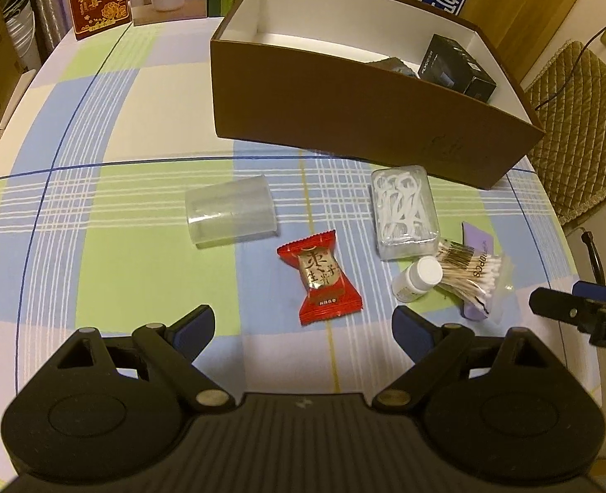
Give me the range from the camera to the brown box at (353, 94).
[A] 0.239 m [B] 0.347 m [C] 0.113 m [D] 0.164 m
[A] 0.239 m
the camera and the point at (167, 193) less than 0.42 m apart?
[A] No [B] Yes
[B] Yes
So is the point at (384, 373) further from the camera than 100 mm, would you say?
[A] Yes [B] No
[A] Yes
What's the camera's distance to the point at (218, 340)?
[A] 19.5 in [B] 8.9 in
[B] 8.9 in
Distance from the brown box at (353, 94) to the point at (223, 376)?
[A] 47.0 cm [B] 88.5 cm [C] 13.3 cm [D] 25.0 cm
[D] 25.0 cm
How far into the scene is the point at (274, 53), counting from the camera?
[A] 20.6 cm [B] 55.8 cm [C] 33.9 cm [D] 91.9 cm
[A] 20.6 cm
